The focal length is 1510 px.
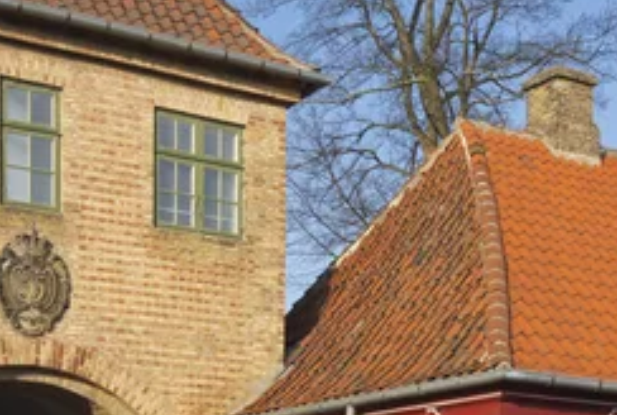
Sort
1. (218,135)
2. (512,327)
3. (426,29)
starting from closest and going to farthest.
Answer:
(512,327) → (218,135) → (426,29)

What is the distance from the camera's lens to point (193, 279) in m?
17.3

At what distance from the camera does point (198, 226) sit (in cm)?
1748

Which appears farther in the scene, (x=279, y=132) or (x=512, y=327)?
(x=279, y=132)

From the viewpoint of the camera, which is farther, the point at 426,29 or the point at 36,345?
the point at 426,29

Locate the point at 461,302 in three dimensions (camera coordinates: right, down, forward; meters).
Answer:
(1.61, 1.00, 15.86)

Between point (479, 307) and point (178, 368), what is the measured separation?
3.70 meters

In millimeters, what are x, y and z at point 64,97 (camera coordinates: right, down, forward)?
(-2632, -1182, 16499)

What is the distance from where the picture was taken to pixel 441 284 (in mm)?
16643

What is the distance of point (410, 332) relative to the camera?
1613 centimetres

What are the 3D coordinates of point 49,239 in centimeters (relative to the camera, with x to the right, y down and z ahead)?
(-275, 34, 1613)

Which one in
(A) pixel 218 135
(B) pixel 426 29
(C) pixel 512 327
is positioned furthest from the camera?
(B) pixel 426 29

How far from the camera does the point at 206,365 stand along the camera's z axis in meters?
17.3

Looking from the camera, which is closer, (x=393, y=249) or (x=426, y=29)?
(x=393, y=249)

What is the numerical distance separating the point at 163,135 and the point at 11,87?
1903mm

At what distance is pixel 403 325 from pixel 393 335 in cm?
16

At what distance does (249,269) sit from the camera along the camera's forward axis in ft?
58.4

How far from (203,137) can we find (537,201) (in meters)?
4.13

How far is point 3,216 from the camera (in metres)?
15.9

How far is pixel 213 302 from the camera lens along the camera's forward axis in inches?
687

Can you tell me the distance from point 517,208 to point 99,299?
5.06 meters

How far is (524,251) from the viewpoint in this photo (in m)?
17.0

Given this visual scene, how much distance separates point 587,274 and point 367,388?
3.23 m
